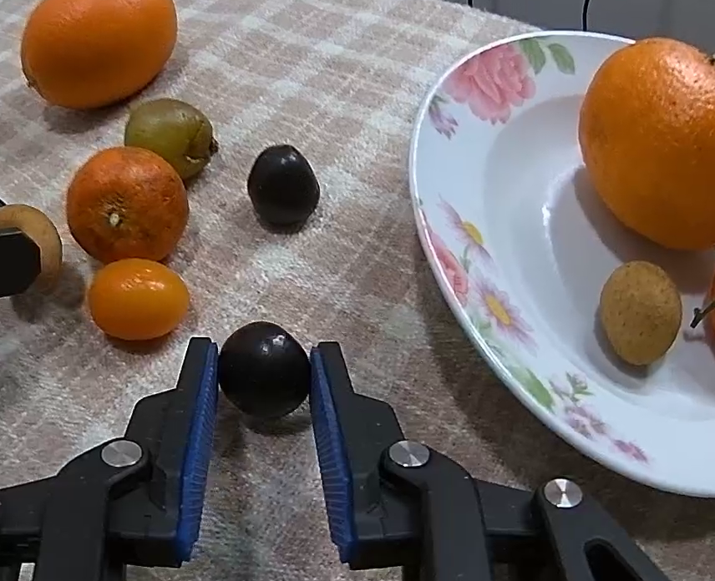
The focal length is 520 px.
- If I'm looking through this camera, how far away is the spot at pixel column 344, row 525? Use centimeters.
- 7.6 centimeters.
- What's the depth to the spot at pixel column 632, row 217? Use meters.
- 0.145 meters.
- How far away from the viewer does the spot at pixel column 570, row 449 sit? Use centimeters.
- 13.1 centimeters.
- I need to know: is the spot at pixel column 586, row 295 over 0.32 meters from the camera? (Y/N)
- N.
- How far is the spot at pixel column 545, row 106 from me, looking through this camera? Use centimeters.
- 18.0 centimeters.
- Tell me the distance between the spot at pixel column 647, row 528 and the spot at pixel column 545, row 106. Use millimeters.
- 149 millimeters.
